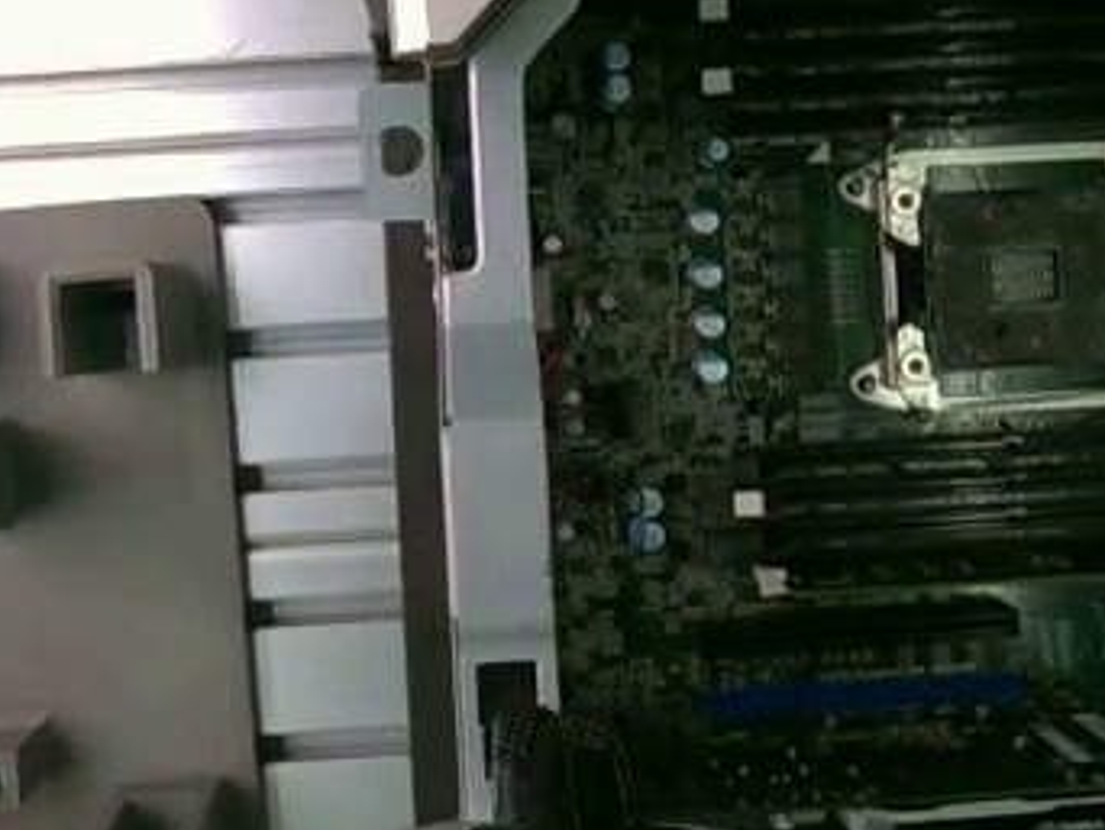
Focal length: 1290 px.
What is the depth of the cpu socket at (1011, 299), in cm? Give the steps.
True size ~ 7.3 cm
Endpoints: (1005, 146), (1016, 404)
Apparent size = sqrt((1016 - 1005)**2 + (404 - 146)**2) = 258 px
Depth = focal length * true size / apparent size = 1290 * 7.3 / 258 = 36.5 cm
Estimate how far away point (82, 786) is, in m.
0.368
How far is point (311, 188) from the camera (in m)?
0.380
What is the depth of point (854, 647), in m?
0.358
